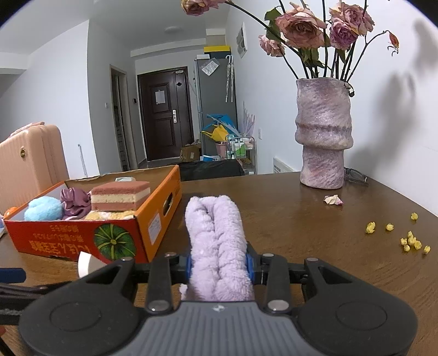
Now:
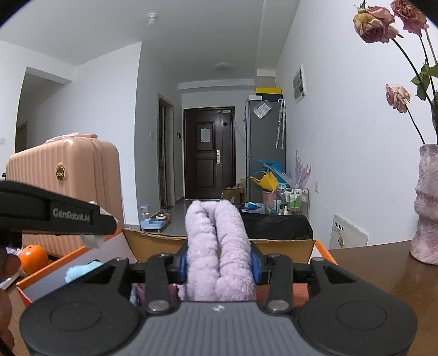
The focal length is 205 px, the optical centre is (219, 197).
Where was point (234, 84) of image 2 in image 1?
[185, 44]
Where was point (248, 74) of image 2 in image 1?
[199, 34]
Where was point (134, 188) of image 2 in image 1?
[95, 158]
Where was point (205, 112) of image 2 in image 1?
[158, 75]
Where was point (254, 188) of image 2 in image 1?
[208, 142]
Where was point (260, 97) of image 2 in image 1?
[208, 56]
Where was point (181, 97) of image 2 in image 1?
[134, 63]
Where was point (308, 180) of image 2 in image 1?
[254, 129]
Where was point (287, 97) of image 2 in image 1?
[233, 53]
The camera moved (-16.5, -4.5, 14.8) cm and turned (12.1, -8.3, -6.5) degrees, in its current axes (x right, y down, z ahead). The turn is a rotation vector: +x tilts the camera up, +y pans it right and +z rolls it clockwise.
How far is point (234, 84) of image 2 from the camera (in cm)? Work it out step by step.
In image 1: (185, 44)
Lens distortion: too large to triangulate
Estimated depth ≈ 389.1 cm
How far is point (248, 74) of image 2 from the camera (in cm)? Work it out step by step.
In image 1: (199, 34)
Lens distortion: too large to triangulate
Estimated depth ≈ 354.1 cm
